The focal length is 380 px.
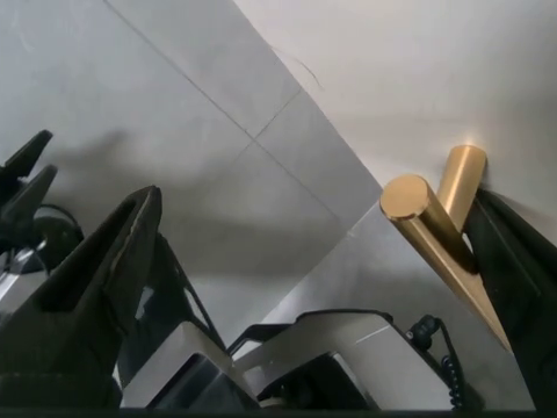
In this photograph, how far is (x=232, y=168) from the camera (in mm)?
838

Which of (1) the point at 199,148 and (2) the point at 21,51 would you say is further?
(1) the point at 199,148

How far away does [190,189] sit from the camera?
0.835m

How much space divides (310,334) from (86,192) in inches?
20.53

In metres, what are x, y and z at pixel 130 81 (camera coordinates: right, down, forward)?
(-0.252, -0.217, 0.653)

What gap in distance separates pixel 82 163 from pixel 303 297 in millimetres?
728

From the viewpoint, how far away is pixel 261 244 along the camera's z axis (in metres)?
1.020

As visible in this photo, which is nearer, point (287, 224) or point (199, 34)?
point (199, 34)

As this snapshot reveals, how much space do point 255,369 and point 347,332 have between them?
197mm

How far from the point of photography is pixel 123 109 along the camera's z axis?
675 millimetres

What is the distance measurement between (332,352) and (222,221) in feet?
1.272

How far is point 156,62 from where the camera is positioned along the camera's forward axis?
0.648 m

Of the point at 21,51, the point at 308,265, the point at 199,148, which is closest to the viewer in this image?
the point at 21,51

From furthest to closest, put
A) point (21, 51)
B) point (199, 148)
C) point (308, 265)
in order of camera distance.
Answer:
point (308, 265) → point (199, 148) → point (21, 51)

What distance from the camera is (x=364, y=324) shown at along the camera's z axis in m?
0.733

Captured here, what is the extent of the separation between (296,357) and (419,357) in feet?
0.752

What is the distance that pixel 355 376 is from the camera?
706 millimetres

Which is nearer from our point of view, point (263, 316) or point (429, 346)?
point (429, 346)

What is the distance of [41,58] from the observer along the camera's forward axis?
1.910ft

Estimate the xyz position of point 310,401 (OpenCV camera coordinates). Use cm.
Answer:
(6.1, 36.5, 72.6)

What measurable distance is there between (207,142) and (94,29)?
27.4 centimetres

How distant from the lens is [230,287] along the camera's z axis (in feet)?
3.552

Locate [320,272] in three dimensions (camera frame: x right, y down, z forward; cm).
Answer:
(12.7, 18.7, 113.7)
